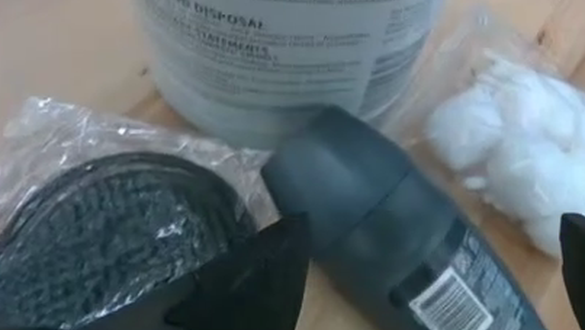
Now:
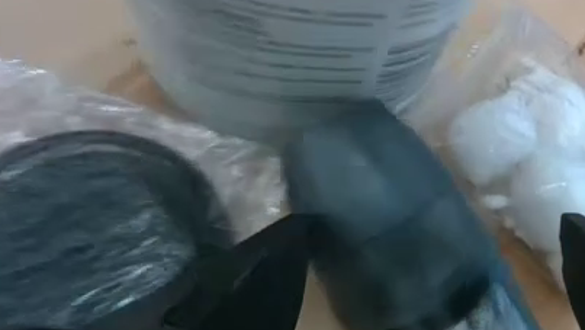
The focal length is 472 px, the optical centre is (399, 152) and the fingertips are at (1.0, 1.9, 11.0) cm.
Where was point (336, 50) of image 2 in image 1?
[330, 66]
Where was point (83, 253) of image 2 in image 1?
[137, 255]
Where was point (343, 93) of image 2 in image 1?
[337, 100]
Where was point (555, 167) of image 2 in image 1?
[520, 148]
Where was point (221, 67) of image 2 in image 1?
[234, 87]
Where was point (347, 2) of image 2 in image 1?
[338, 27]
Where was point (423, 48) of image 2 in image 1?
[402, 56]
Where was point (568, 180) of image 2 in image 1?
[532, 158]
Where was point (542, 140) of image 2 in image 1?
[507, 125]
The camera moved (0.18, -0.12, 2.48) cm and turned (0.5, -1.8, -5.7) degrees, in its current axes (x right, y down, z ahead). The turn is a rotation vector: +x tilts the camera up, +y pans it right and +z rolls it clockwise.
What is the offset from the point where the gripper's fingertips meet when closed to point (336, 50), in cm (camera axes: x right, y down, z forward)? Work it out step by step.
Match in image 1: (330, 66)
Lens distortion: small
With the camera's turn undone = (330, 66) rotated by (-0.5, 1.8, 5.7) degrees = (354, 65)
Shift in x = 354 − 336 = 18 px
Pixels from centre = 354 − 399 = -45 px
Depth = (focal length × move right − pixels from centre × move ahead) / shift = (472 × 0.18 − (-45) × 2.48) / 18 = (84.96 − (-111.6)) / 18 = 196.56 / 18 = 10.9 cm
Right of the camera = (x − centre x) × depth / focal length = (336 − 399) × 10.9 / 472 = -1.5 cm
Down from the camera = (y − centre y) × depth / focal length = (50 − 152) × 10.9 / 472 = -2.4 cm
From the fingertips = (right, down, depth) − fingertips = (-1.5, -2.4, 10.9) − (1.0, 1.9, 11.0) = (-2.5, -4.3, -0.1) cm
Between the fingers? no
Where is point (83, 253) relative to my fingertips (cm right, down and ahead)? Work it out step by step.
Match in image 1: (137, 255)
Lens distortion: small
With the camera's turn undone = (137, 255) rotated by (-0.5, 1.8, 5.7) degrees = (147, 232)
Shift in x = 147 − 83 = 64 px
Pixels from centre = 147 − 399 = -252 px
Depth = (focal length × move right − pixels from centre × move ahead) / shift = (472 × 0.18 − (-252) × 2.48) / 64 = (84.96 − (-624.96)) / 64 = 709.92 / 64 = 11.1 cm
Right of the camera = (x − centre x) × depth / focal length = (83 − 399) × 11.1 / 472 = -7.4 cm
Down from the camera = (y − centre y) × depth / focal length = (253 − 152) × 11.1 / 472 = 2.4 cm
From the fingertips = (right, down, depth) − fingertips = (-7.4, 2.4, 11.1) − (1.0, 1.9, 11.0) = (-8.4, 0.5, 0.1) cm
Between the fingers? no
